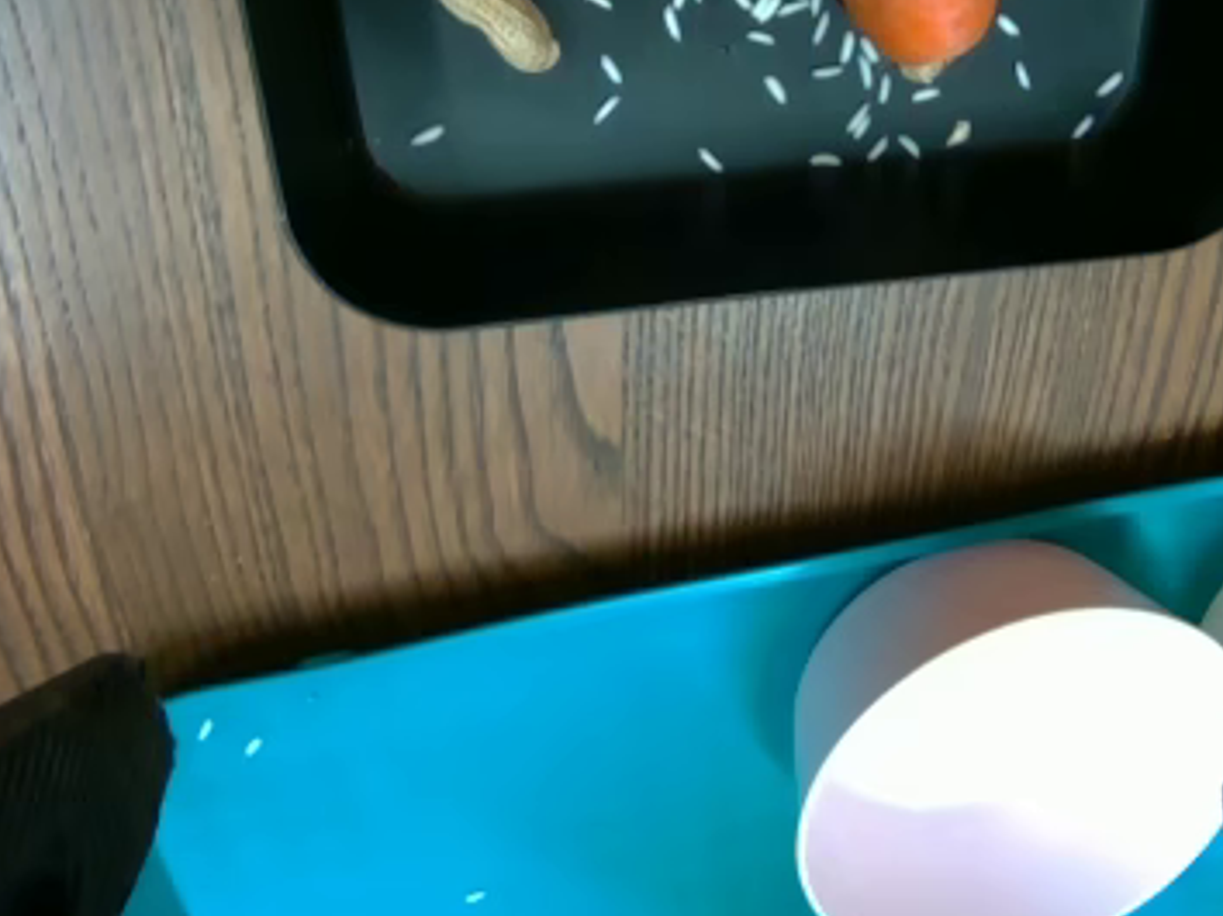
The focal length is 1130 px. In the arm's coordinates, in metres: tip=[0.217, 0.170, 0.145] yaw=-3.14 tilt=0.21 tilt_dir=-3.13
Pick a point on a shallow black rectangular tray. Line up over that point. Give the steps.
Shallow black rectangular tray: at (571, 216)
Spot straight below the gripper: (543, 167)
Offset right in the image ≈ 0.005 m
Offset up in the image ≈ -0.010 m
Image right, in the arm's axes = (cos(yaw), sin(yaw)) = (cos(-3.14), sin(-3.14)) = (-1.000, -0.002)
Image up, in the arm's axes = (-sin(yaw), cos(yaw)) = (0.002, -1.000)
Move = offset right · image right + offset up · image up = 0.005 · (-1.000, -0.002) + (-0.010) · (0.002, -1.000) = (-0.005, 0.010) m
New position = tip + move = (0.217, 0.170) + (-0.005, 0.010) = (0.212, 0.180) m
Distance to move = √((-0.005)² + 0.010²) = 0.011 m
Lined up to begin with (within 0.02 m)? 0.011 < 0.02, so yes
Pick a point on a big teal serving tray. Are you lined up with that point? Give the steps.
Big teal serving tray: at (516, 779)
Spot straight below the gripper: (543, 167)
Offset right in the image ≈ -0.015 m
Offset up in the image ≈ -0.171 m
Image right, in the arm's axes = (cos(yaw), sin(yaw)) = (cos(-3.14), sin(-3.14)) = (-1.000, -0.002)
Image up, in the arm's axes = (-sin(yaw), cos(yaw)) = (0.002, -1.000)
Move = offset right · image right + offset up · image up = -0.015 · (-1.000, -0.002) + (-0.171) · (0.002, -1.000) = (0.015, 0.171) m
New position = tip + move = (0.217, 0.170) + (0.015, 0.171) = (0.232, 0.341) m
Distance to move = √(0.015² + 0.171²) = 0.172 m
Lined up (within 0.02 m)? 0.172 ≥ 0.02, so no
